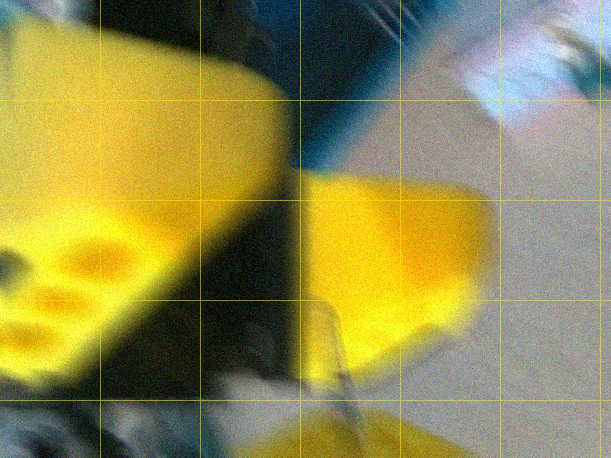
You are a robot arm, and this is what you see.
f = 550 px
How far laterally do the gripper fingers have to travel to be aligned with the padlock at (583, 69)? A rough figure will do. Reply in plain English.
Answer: Roughly 17 cm to the right for the padlock at (583, 69).
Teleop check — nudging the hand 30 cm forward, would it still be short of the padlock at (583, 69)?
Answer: Yes
